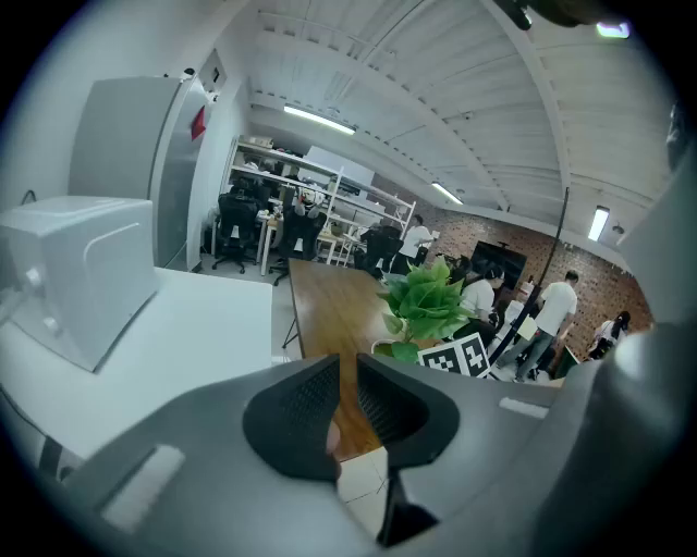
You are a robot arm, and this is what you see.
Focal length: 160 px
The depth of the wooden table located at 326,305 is 66.1 centimetres.
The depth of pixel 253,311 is 43.5 centimetres.
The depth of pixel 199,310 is 35.0 centimetres.
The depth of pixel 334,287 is 84.0 centimetres.
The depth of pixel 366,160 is 351.8 centimetres.
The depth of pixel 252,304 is 46.1 centimetres.
